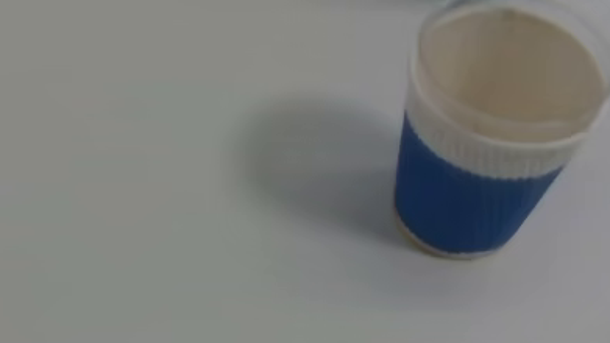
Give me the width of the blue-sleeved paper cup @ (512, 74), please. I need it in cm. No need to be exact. Maybe 6 cm.
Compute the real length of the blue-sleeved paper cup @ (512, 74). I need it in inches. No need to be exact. Estimated 4 in.
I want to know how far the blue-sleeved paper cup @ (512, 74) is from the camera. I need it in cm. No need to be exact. About 32 cm.
